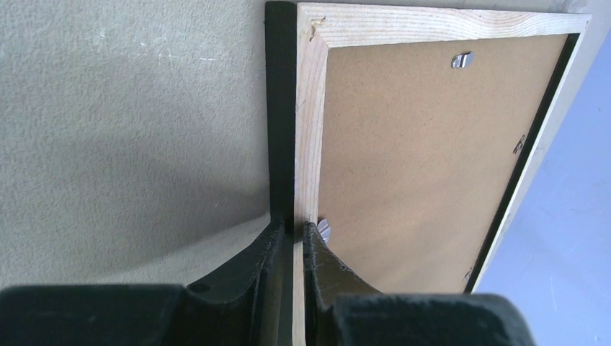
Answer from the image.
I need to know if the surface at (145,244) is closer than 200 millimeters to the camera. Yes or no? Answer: Yes
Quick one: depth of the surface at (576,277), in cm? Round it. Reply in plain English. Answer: Relative to the camera, the surface at (576,277) sits at a depth of 51 centimeters.
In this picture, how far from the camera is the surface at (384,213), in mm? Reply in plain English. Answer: The estimated depth of the surface at (384,213) from the camera is 217 millimeters.
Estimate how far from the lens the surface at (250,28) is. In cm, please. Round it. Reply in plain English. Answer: The surface at (250,28) lies at roughly 11 centimeters from the camera.
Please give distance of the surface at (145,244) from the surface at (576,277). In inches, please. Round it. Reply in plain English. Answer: The Euclidean distance from the surface at (145,244) to the surface at (576,277) measures 26 inches.
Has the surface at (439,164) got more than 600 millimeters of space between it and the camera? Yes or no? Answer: No
